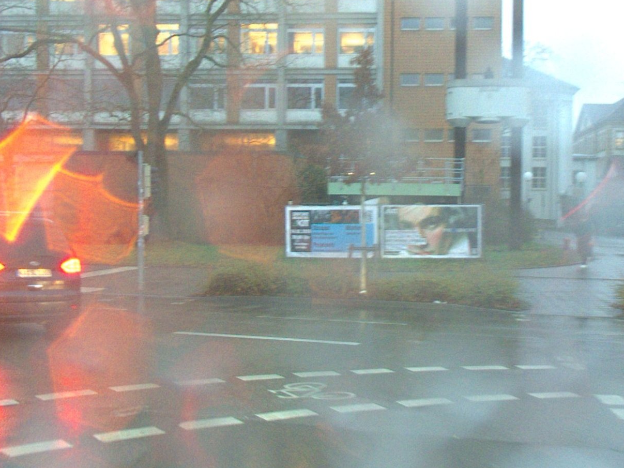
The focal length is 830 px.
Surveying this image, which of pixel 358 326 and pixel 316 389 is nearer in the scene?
pixel 316 389

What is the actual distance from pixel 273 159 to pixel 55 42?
561 inches

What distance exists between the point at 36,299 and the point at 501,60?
4867cm

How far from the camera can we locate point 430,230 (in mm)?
28605

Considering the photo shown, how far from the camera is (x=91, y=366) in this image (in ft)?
32.6

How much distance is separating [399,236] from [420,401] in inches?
818

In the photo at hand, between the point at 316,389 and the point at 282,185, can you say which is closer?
the point at 316,389

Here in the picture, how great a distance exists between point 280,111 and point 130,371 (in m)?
49.1

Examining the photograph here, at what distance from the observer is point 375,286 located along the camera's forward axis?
19.2 meters

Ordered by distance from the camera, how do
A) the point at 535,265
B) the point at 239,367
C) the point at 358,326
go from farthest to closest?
the point at 535,265 > the point at 358,326 > the point at 239,367

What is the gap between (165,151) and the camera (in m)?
36.8

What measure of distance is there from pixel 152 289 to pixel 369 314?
20.6 ft

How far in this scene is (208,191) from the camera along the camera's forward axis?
45138mm

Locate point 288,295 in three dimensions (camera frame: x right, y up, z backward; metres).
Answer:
(-0.56, -1.39, -19.91)

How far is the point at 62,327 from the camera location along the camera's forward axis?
12.3m

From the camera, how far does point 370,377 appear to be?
369 inches

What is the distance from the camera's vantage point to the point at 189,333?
44.0 feet

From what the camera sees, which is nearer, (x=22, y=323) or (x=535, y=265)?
(x=22, y=323)

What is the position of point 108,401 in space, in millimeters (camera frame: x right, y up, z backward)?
(-1907, -1497, -7931)

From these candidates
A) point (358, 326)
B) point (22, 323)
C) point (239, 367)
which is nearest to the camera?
point (239, 367)

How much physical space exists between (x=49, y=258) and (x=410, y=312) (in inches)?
348

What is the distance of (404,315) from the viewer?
1880 centimetres

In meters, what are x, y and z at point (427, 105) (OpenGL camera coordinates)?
(7.88, 8.33, -56.55)
